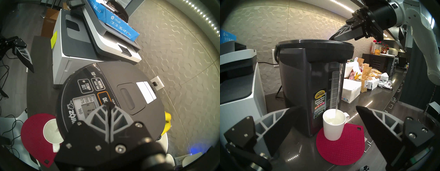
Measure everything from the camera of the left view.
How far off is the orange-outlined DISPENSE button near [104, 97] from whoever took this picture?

12.3 centimeters

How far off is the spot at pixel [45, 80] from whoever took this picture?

38.1 centimeters

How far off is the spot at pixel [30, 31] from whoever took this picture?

135.8 centimeters

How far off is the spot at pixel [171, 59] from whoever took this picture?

43.1 centimeters

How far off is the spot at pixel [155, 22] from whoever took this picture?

47.3 centimeters

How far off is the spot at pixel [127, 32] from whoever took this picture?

36.0 centimeters

